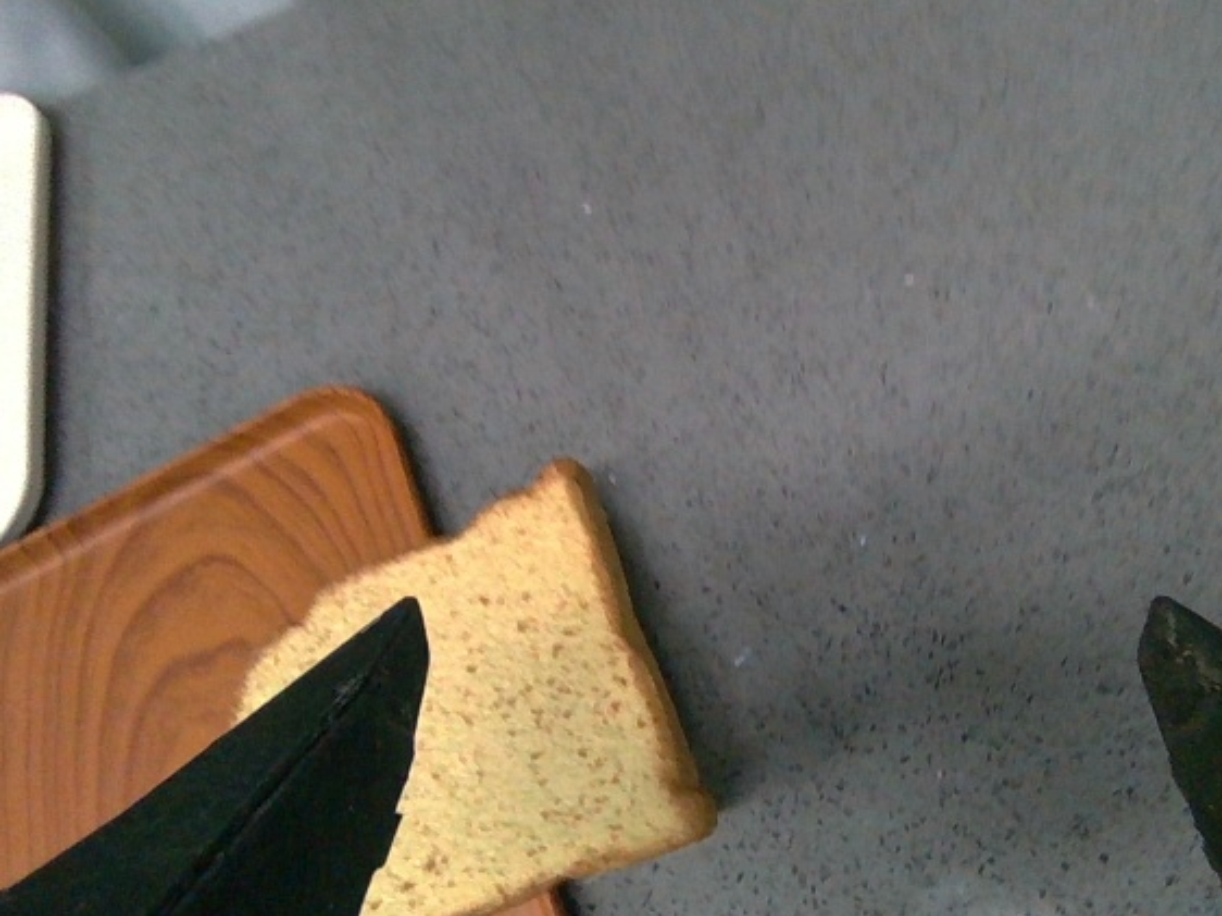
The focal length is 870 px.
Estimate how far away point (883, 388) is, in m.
0.300
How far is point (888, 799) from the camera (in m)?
0.251
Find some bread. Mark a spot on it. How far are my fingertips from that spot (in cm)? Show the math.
Where the fingertips would meet: pixel (764, 620), depth ≈ 10.0 cm
Bread: pixel (553, 773), depth ≈ 23.7 cm
Ahead = object depth − fingertip depth = 23.7 − 10.0 = 13.7 cm
Right of the fingertips ≈ -4.7 cm
Down from the fingertips ≈ 7.3 cm
Total distance = √(ahead² + right² + down²) = √(13.7² + (-4.7)² + 7.3²) = 16.2 cm
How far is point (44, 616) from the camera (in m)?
0.328
